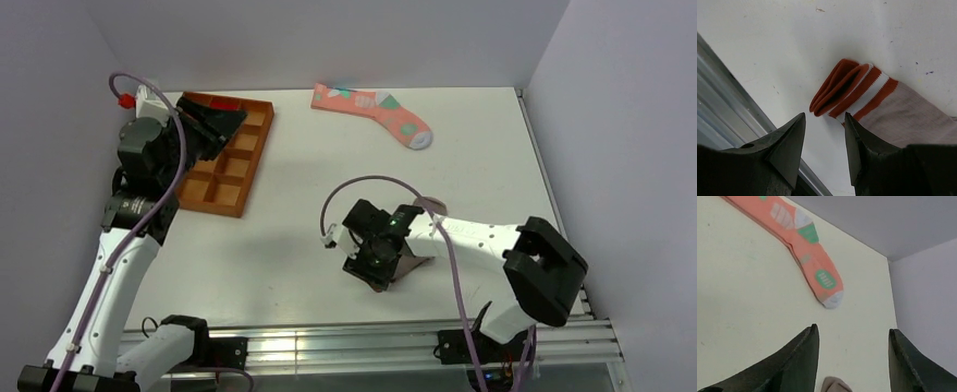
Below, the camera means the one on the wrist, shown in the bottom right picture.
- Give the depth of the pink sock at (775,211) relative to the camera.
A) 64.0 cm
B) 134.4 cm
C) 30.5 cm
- A
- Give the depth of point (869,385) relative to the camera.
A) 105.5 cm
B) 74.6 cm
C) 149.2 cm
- B
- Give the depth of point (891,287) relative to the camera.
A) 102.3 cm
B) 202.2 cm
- A
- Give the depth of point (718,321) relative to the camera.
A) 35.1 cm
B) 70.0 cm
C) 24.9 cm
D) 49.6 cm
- D
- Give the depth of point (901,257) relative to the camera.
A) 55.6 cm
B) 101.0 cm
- B
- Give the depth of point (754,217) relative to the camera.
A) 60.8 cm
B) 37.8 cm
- A
